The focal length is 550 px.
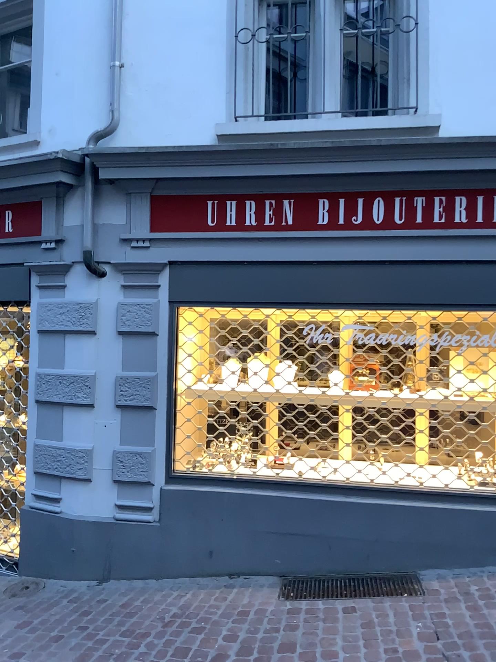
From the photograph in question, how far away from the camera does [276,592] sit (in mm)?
3559

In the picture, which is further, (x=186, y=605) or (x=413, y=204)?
(x=413, y=204)

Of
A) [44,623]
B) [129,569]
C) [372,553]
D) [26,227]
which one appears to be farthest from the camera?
[26,227]

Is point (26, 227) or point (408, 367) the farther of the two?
point (26, 227)

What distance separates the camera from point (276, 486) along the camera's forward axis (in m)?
3.91

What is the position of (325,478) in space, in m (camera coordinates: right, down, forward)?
(0.56, 1.10, 3.94)

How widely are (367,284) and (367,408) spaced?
2.91 feet

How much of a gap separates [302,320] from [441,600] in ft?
6.37

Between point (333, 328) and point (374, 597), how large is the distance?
5.72 feet

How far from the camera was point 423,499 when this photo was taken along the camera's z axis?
3.74 m

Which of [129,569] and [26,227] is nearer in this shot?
[129,569]

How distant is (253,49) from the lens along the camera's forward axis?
4.05 metres

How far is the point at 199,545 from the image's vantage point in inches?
155

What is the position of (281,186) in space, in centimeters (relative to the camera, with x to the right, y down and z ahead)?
(24, -97, 387)

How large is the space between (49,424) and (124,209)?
173 cm

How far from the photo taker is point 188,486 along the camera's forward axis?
13.0 feet

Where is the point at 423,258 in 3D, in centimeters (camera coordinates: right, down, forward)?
(121, -45, 378)

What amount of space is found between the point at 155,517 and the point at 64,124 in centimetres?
306

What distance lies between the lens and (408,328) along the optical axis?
12.8ft

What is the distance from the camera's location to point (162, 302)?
404 cm

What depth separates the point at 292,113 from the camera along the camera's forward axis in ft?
13.3

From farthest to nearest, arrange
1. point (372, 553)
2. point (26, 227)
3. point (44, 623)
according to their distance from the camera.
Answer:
point (26, 227)
point (372, 553)
point (44, 623)

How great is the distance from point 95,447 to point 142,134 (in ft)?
7.72
